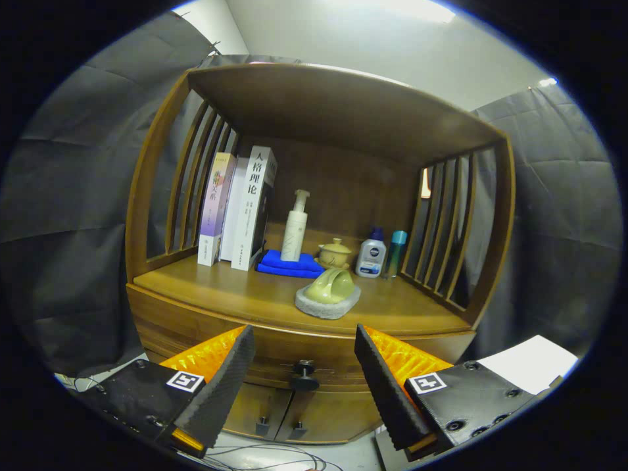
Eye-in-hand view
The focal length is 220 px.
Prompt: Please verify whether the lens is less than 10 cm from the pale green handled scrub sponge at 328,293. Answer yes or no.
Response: No

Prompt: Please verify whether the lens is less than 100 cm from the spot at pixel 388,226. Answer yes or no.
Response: Yes

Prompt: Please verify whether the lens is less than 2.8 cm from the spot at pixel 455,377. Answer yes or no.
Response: No

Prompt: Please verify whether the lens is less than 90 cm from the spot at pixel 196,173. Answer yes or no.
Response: Yes

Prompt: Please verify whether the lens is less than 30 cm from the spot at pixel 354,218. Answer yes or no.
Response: No

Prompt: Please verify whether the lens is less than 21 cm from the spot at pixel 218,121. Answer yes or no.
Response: No

